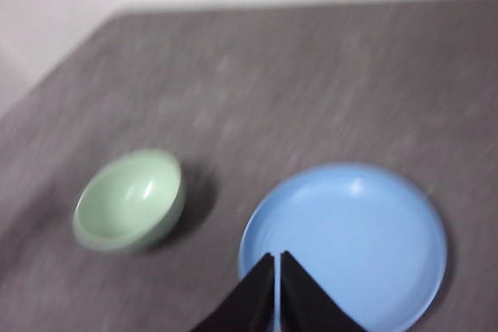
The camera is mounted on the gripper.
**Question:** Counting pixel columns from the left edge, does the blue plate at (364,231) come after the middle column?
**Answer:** Yes

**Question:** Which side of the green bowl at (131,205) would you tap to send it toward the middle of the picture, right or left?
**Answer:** Left

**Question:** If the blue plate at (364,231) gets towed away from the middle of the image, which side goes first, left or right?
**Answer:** Right

